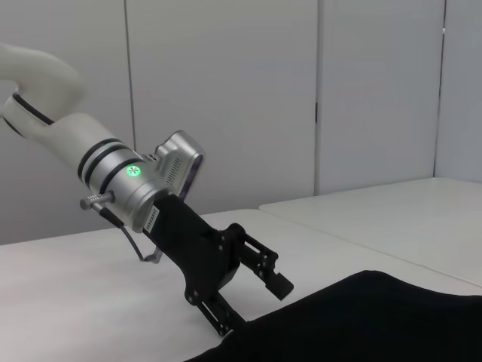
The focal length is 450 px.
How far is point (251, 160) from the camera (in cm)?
99.8
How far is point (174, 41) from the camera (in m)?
0.890
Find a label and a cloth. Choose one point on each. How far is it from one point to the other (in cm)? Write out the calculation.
Label: pixel (154, 211), depth ≈ 43.6 cm
Cloth: pixel (369, 317), depth ≈ 46.1 cm
Gap across the image ≈ 23.6 cm
Depth gap = 46.1 - 43.6 = 2.5 cm
Straight-line distance = √(gap across the image² + depth gap²) = √(23.6² + 2.5²) = 23.7 cm
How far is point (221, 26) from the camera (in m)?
0.919
